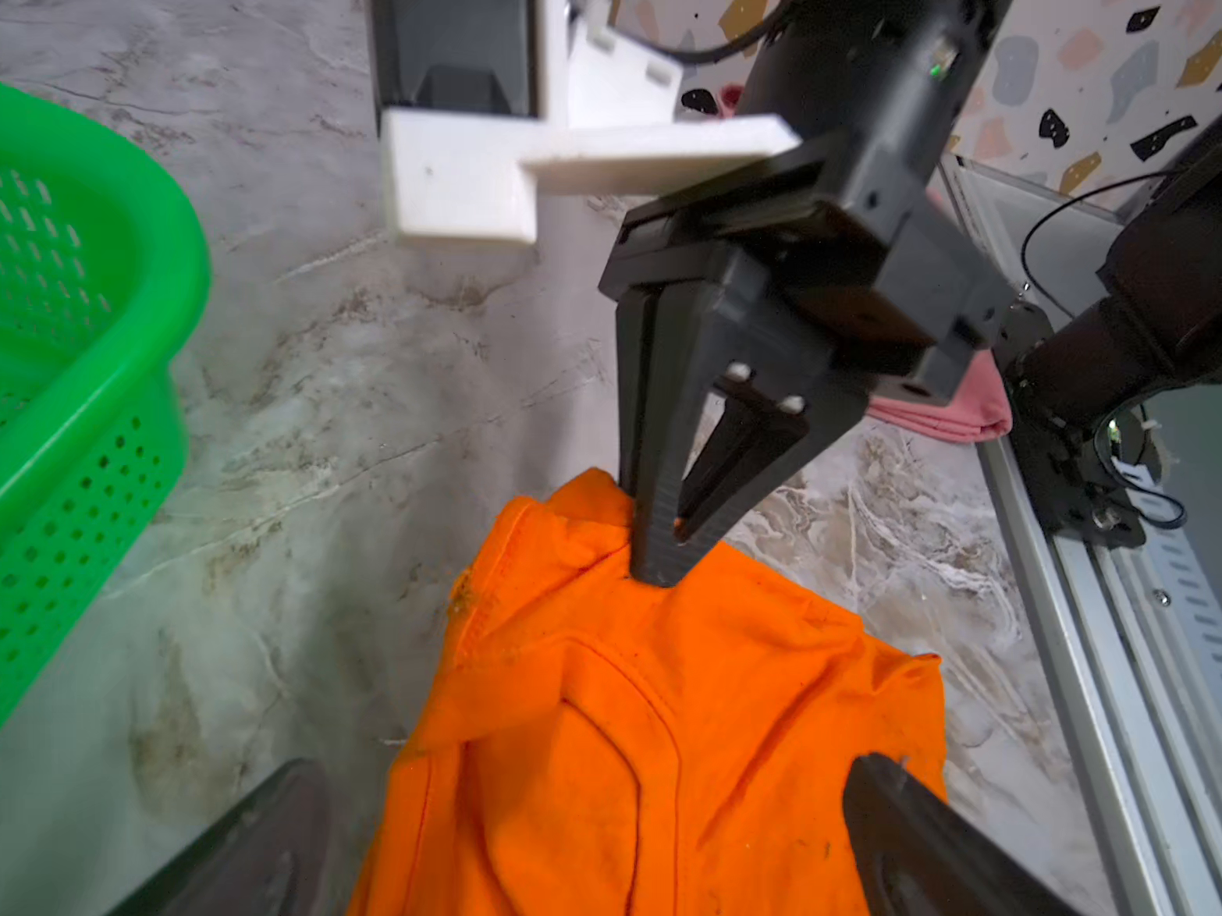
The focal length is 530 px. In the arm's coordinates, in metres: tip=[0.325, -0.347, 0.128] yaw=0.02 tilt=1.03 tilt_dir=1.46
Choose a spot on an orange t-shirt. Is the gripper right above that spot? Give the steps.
Orange t-shirt: pixel (644, 729)
Spot straight below the gripper: (547, 795)
Gap right in the picture ≈ 0.029 m
Gap up in the picture ≈ 0.016 m
Picture right, in the arm's axes = (cos(yaw), sin(yaw)) = (cos(0.02), sin(0.02)) = (1.000, 0.020)
Picture up, in the arm's axes = (-sin(yaw), cos(yaw)) = (-0.020, 1.000)
Move = gap right * picture right + gap up * picture up = 0.029 * (1.000, 0.020) + 0.016 * (-0.020, 1.000) = (0.029, 0.017) m
Goal = tip + move = (0.325, -0.347) + (0.029, 0.017) = (0.354, -0.330) m
Length of the move = sqrt(0.029^2 + 0.017^2) = 0.034 m
Lined up (within 0.02 m)? 0.034 >= 0.02, so no
